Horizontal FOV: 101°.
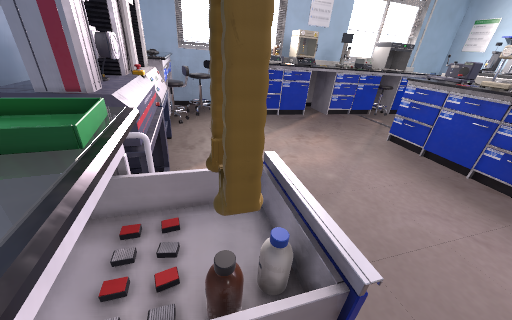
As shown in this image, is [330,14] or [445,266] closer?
[445,266]

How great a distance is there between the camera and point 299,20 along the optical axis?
3706 millimetres

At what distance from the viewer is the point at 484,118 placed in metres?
1.929

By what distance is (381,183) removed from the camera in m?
1.898

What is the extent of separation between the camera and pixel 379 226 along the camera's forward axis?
1.401 m

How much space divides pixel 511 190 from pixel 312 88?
10.450 feet

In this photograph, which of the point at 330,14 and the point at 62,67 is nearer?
the point at 62,67

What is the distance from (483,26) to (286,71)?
4.494m

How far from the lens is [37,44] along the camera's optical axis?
2.370ft

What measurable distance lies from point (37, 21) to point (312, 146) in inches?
92.27

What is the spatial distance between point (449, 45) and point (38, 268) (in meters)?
7.146

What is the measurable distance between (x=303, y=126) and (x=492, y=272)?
2438 millimetres

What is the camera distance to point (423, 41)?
15.171 ft

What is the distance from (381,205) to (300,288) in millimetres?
1531

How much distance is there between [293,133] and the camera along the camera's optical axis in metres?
2.916

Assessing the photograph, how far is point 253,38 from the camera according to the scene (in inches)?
4.85

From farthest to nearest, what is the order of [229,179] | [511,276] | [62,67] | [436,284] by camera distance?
[511,276] > [436,284] > [62,67] > [229,179]

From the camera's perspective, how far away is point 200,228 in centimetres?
46.3

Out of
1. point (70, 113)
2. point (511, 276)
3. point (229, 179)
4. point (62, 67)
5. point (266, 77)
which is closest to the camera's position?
point (266, 77)

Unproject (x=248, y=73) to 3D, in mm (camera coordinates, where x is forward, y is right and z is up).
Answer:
(130, -5, 53)

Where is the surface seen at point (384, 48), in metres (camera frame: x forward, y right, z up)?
(3.936, 2.399, 2.081)

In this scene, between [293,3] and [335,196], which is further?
[293,3]

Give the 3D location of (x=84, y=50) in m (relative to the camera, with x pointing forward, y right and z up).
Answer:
(0.790, -0.642, 0.410)
